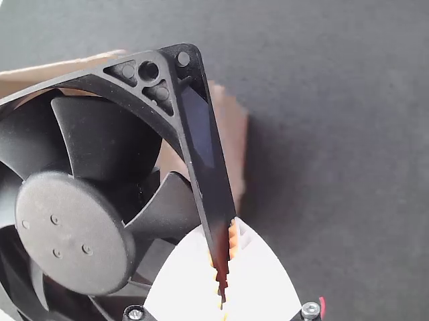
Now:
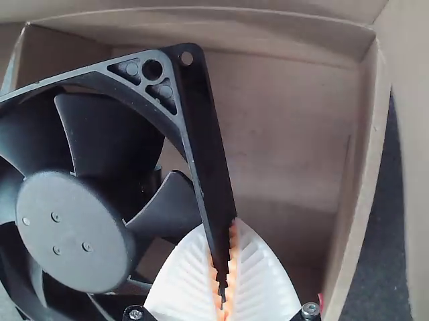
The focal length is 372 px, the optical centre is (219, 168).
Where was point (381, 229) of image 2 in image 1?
[268, 211]
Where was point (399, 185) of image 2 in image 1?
[278, 182]
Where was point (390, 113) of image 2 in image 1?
[270, 139]
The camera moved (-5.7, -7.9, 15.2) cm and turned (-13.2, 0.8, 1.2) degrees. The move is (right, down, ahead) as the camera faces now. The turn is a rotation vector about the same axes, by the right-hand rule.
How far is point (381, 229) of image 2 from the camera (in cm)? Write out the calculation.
Same point in image 1: (268, 211)
Lens distortion: too large to triangulate
Estimated depth: about 20.3 cm
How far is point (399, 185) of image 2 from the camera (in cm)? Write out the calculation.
Same point in image 1: (278, 182)
Lens distortion: too large to triangulate
Estimated depth: about 19.7 cm
